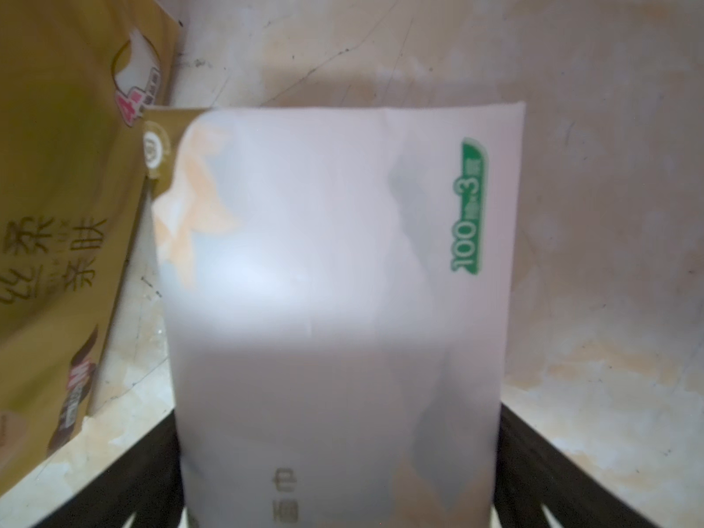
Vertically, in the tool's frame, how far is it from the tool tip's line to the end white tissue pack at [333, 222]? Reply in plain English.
The up/down move of the end effector in its own frame that lines it up with the end white tissue pack at [333, 222] is 6.6 centimetres up.
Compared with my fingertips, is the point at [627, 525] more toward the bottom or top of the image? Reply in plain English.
The point at [627, 525] is closer to the bottom edge than the fingertips.
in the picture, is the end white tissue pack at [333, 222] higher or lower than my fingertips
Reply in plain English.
The end white tissue pack at [333, 222] is higher in the picture.
